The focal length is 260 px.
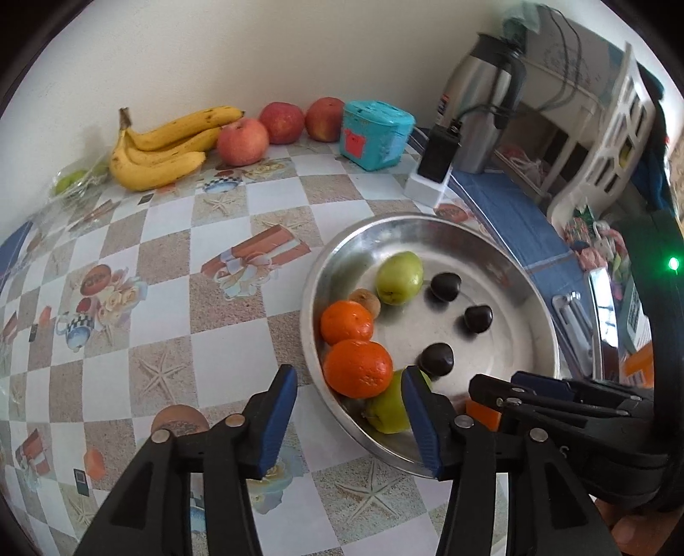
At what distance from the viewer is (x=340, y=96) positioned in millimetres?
370

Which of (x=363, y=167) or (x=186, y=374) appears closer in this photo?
(x=186, y=374)

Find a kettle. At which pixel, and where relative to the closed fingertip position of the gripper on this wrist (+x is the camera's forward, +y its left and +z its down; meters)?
(487, 99), offset (0.146, -0.223, -0.353)

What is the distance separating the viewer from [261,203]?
0.263 meters

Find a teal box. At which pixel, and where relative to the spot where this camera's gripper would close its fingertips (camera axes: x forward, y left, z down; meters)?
(376, 133), offset (0.143, -0.037, -0.241)

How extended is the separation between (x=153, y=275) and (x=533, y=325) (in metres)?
0.373

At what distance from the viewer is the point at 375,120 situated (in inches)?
10.20

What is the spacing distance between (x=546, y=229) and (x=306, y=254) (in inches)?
15.79

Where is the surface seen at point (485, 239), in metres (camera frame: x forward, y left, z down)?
(0.238, -0.143, -0.064)

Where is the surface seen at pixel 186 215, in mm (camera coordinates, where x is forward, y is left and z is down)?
(241, 178, -95)

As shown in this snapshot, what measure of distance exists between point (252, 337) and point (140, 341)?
104 mm

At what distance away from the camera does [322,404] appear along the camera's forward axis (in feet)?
0.564

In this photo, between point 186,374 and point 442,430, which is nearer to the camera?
point 442,430

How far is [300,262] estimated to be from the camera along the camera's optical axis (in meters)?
0.230

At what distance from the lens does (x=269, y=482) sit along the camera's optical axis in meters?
0.137

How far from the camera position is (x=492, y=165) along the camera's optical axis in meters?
0.432

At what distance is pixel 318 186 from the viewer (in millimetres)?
290

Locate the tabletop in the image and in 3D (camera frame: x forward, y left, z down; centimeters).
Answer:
(128, 308), at (18.1, 20.1, 0.7)

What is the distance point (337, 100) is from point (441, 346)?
0.385m

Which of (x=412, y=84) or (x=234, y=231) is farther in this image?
(x=412, y=84)
